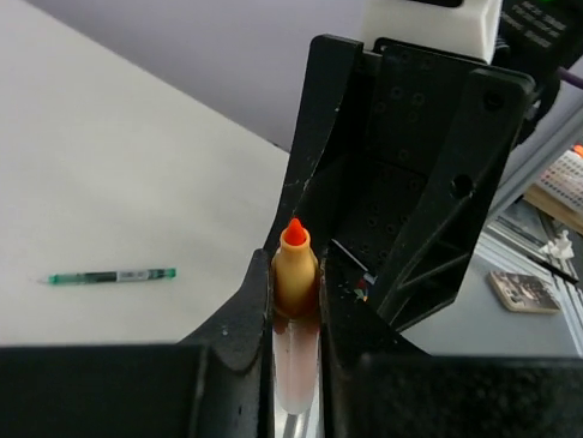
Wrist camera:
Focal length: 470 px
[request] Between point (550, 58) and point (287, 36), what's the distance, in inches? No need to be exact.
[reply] Approx. 21 in
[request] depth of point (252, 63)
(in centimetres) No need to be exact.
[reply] Approx. 74 cm
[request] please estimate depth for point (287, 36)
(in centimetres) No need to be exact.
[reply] Approx. 70 cm
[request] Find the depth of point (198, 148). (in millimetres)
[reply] Approx. 649 mm
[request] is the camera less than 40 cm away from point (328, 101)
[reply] Yes
